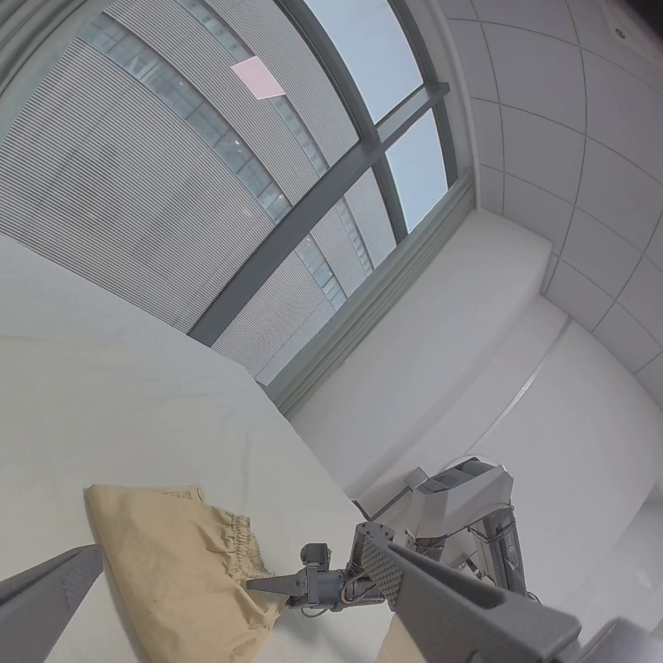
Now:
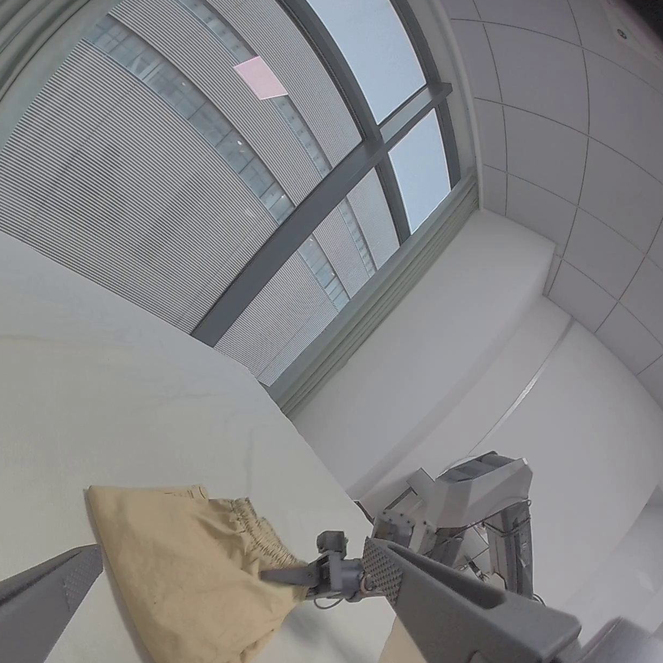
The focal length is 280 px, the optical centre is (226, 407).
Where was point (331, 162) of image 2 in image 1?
[329, 162]
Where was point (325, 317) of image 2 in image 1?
[322, 317]
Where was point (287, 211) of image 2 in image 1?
[284, 210]
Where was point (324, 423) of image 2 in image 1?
[321, 422]
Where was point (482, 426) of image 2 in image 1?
[479, 425]
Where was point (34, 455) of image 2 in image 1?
[32, 455]
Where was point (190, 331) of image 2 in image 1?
[188, 331]
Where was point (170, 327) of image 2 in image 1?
[167, 327]
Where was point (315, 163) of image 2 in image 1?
[313, 163]
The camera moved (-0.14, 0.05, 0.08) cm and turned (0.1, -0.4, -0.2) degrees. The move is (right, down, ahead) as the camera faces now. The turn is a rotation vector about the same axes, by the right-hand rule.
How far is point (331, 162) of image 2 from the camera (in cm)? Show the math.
Match in image 1: (329, 162)
Lens distortion: too large to triangulate
Depth ≈ 121.6 cm
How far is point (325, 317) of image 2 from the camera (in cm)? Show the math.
Match in image 1: (322, 317)
Lens distortion: small
Without the rotation = (322, 317) rotated by (-0.1, 0.4, 0.2) degrees = (324, 318)
Disparity in x = 324 − 325 = -1 px, too small to triangulate
Depth ≈ 195.9 cm
